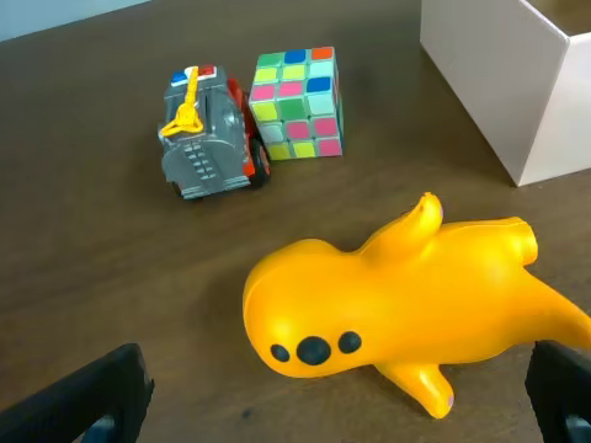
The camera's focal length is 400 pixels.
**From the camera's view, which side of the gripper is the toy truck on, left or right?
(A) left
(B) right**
A

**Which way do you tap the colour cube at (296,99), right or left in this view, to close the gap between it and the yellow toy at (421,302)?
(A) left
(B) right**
B

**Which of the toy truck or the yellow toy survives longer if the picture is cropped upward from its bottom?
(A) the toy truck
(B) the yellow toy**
A

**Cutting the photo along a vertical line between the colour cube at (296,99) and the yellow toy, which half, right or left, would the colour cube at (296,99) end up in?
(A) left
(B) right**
A

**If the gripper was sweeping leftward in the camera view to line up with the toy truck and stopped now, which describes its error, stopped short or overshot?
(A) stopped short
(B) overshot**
A

